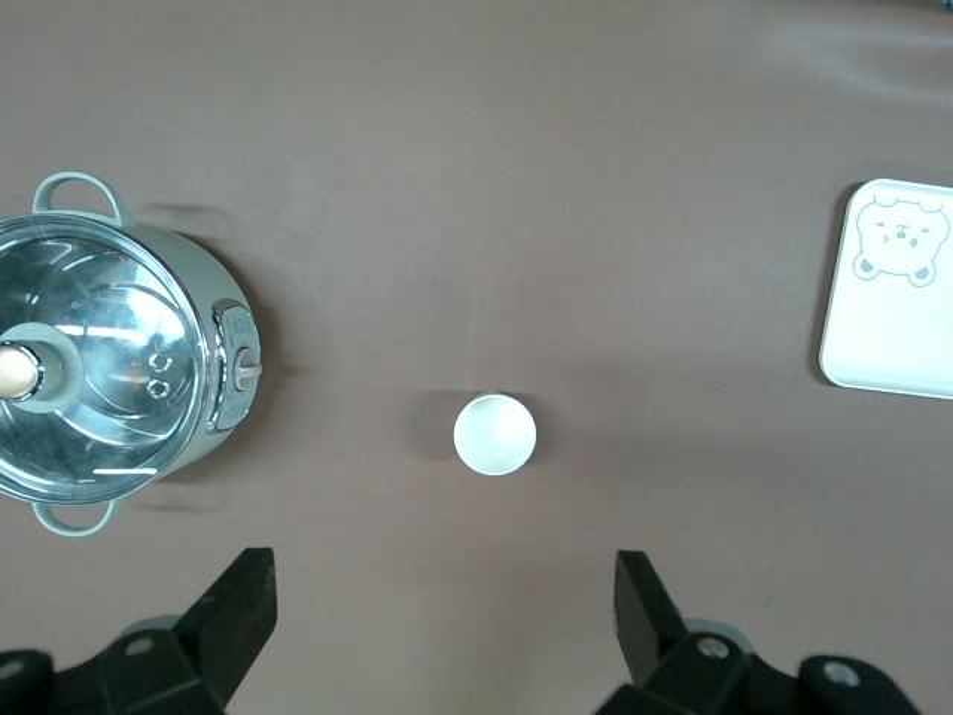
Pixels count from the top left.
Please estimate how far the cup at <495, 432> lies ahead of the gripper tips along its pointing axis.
Around 38.4 centimeters to go.
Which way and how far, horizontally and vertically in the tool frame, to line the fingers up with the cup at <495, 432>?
Go 2.3 centimeters right and 3.7 centimeters down.
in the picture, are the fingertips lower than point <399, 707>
No.
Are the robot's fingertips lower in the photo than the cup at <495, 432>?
Yes.
